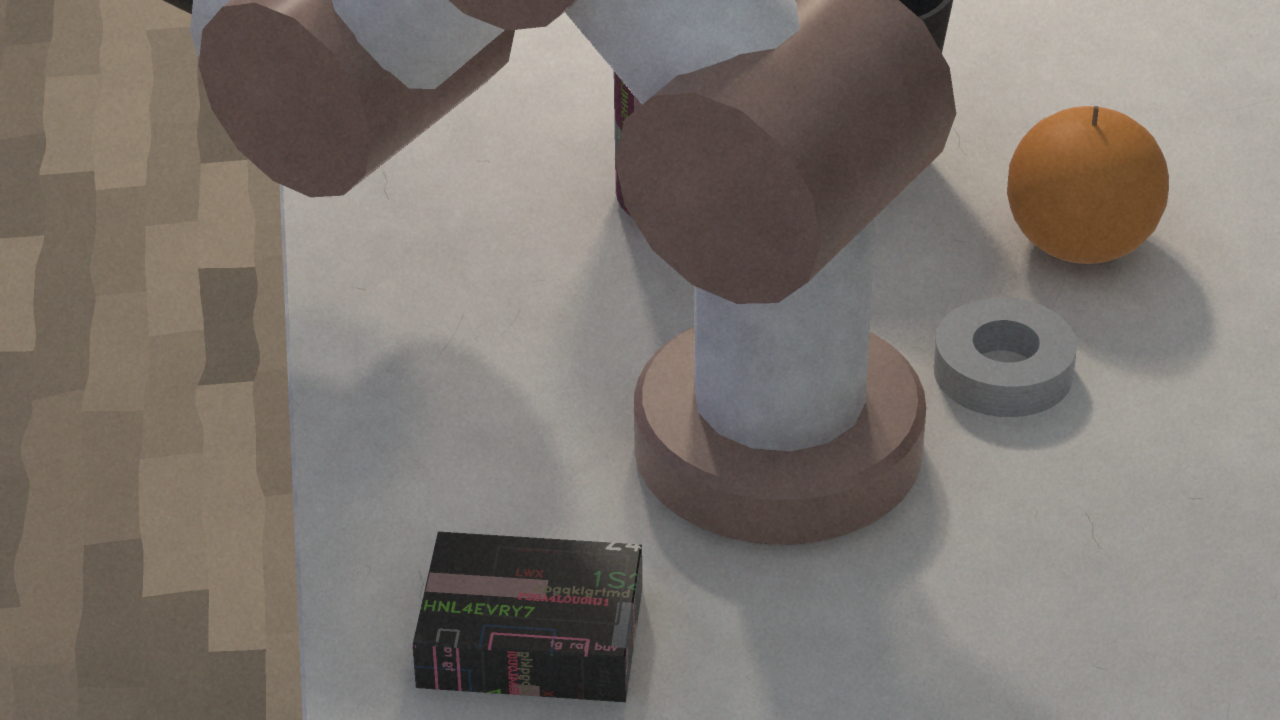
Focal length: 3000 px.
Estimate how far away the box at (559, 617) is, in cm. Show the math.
Physical size ≈ 9.2 cm
Edge pixels: (421, 609), (636, 623)
Apparent size = √((636 − 421)² + (623 − 609)²) = 215 px
Distance = focal length × physical size / apparent size = 3000 × 9.2 / 215 = 128.4 cm
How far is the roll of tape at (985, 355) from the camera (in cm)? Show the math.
Physical size ≈ 6.5 cm
Edge pixels: (935, 352), (1074, 362)
Apparent size = √((1074 − 935)² + (362 − 352)²) = 139 px
Distance = focal length × physical size / apparent size = 3000 × 6.5 / 139 = 140.3 cm
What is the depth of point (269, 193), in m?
2.673
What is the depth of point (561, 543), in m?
1.312
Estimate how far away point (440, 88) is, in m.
1.394
